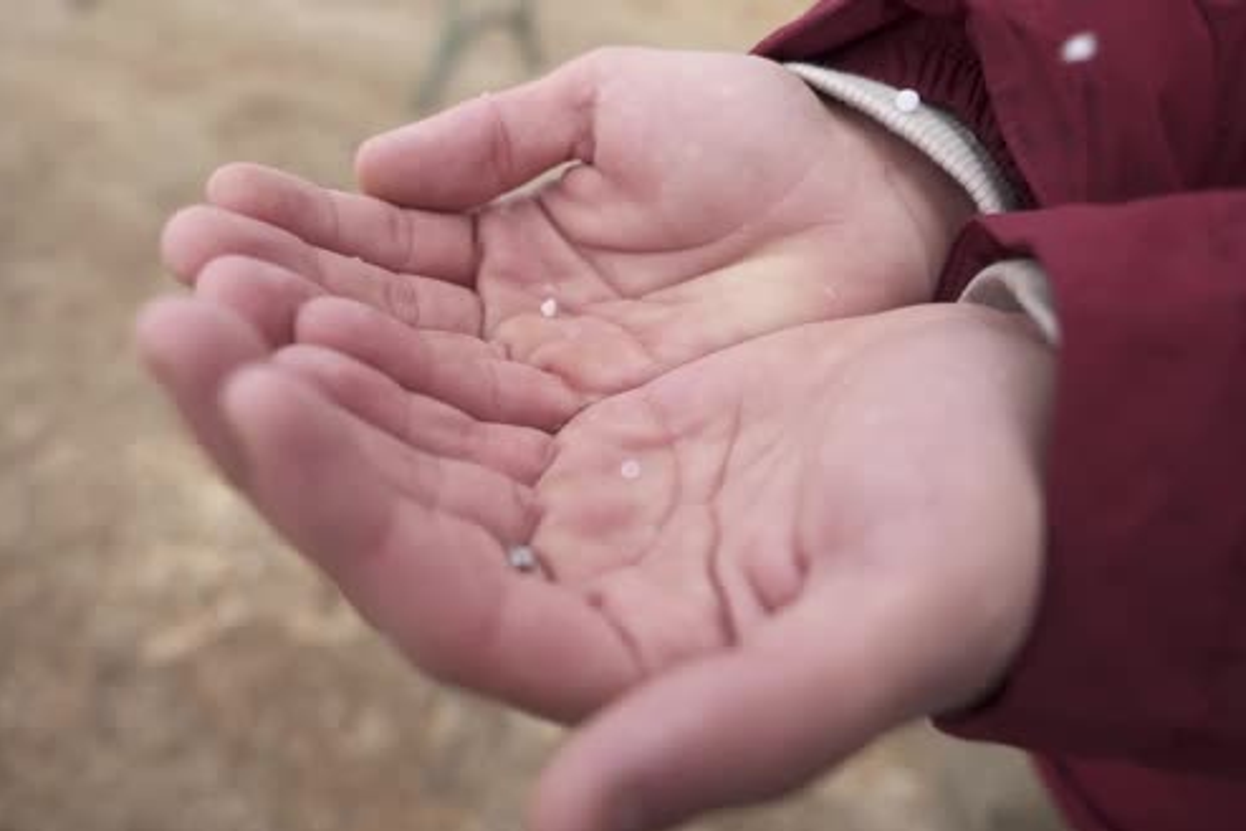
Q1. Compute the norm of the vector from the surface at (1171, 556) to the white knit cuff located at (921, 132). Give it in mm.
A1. Approximately 127 millimeters.

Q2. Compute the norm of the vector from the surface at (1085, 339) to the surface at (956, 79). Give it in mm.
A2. Approximately 108 millimeters.

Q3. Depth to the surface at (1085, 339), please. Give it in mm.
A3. Approximately 244 millimeters.

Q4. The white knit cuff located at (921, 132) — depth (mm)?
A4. Approximately 332 millimeters.

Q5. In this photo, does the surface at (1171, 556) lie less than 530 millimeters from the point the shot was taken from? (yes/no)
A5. Yes.

